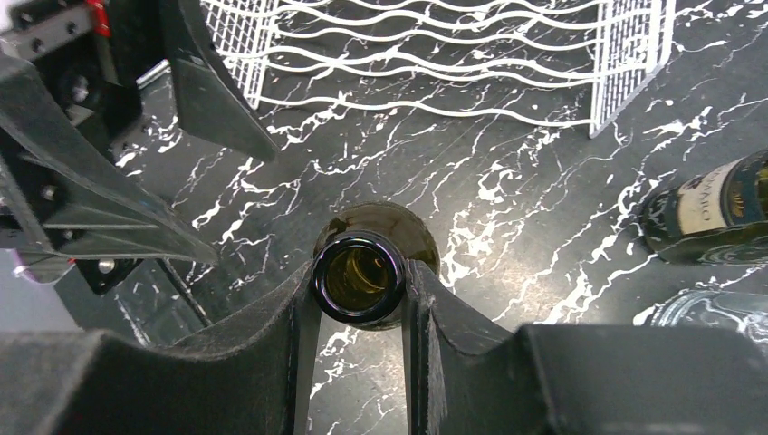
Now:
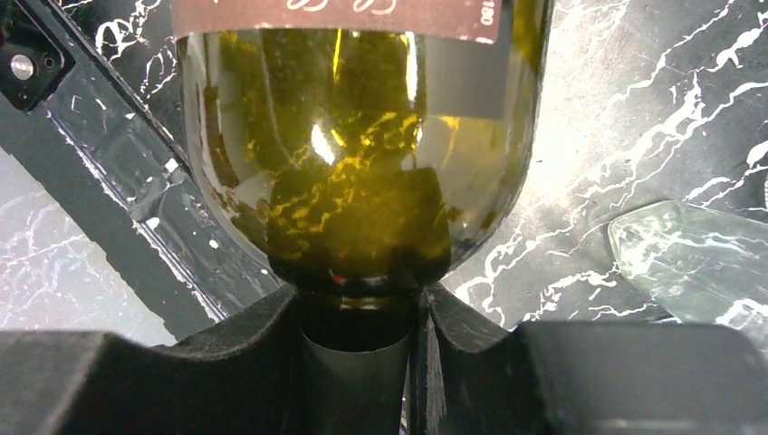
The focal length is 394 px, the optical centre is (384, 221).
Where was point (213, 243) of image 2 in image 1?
hidden
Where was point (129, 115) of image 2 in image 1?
[175, 296]
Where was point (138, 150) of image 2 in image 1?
[177, 323]
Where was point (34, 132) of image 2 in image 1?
[102, 310]
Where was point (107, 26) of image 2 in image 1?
hidden
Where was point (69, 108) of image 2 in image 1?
[132, 291]
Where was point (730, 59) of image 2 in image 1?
[601, 255]
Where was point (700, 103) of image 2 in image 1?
[589, 285]
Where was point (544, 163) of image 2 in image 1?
hidden
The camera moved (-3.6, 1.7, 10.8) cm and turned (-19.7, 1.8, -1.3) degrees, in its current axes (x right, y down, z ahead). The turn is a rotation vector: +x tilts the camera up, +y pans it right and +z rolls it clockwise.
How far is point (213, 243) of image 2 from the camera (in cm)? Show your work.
In image 1: hidden, so can't triangulate
Depth by eye ~ 34.4 cm
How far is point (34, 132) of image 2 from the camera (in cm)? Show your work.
In image 1: (102, 310)
Lens distortion: small
Corrected for the turn = (102, 310) rotated by (19.7, -1.8, 1.3) degrees = (87, 167)
Disparity in x = 87 - 34 = 53 px
Pixels from centre = 87 - 384 = -297 px
Depth = (focal length * move right - pixels from centre * move ahead) / disparity = (394 * (-3.6) - (-297) * 10.8) / 53 = (-1418.4 - (-3207.6)) / 53 = 1789.2 / 53 = 33.8 cm
